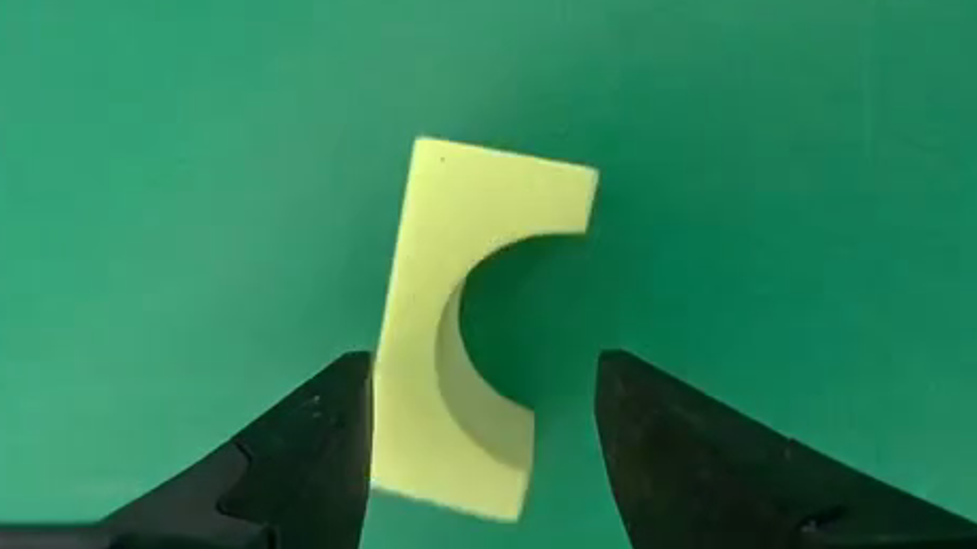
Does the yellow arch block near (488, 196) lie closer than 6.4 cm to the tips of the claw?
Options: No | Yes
Yes
